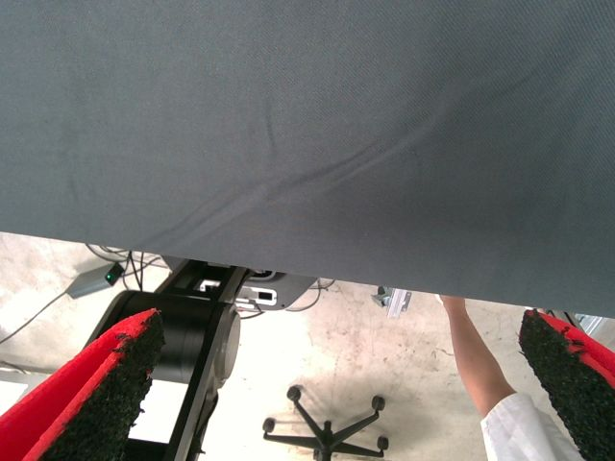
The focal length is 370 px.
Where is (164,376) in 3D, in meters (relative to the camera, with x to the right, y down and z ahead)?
(-0.197, 0.188, 0.499)

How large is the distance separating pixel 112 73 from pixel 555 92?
0.21m

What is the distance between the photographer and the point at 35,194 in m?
0.22

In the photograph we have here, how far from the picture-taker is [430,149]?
18.7 centimetres

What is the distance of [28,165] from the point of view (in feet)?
0.69

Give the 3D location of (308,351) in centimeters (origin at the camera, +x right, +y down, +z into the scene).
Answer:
(-0.4, 52.5, 171.2)

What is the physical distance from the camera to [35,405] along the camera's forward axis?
0.06m

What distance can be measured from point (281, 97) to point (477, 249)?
14.1 cm

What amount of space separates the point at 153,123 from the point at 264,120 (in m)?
0.06

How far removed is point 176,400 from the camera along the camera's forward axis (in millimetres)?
456

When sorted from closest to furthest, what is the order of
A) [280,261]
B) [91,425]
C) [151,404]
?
[91,425] → [280,261] → [151,404]

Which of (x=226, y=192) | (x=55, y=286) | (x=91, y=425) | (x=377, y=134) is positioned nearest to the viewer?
(x=91, y=425)

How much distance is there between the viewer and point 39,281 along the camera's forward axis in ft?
5.35

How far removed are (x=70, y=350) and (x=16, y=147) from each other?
2.10 m

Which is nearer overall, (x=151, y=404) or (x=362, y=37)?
(x=362, y=37)

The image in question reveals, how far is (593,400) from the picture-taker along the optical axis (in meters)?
0.07

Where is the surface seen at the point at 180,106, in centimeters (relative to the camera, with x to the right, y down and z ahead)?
(-6.5, -6.6, 18.6)

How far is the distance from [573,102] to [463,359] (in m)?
1.03

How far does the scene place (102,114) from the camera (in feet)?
0.63

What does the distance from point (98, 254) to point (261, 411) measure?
1207 mm

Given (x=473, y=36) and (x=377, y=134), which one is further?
(x=377, y=134)

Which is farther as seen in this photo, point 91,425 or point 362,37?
point 362,37

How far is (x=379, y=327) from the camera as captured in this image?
1583 mm
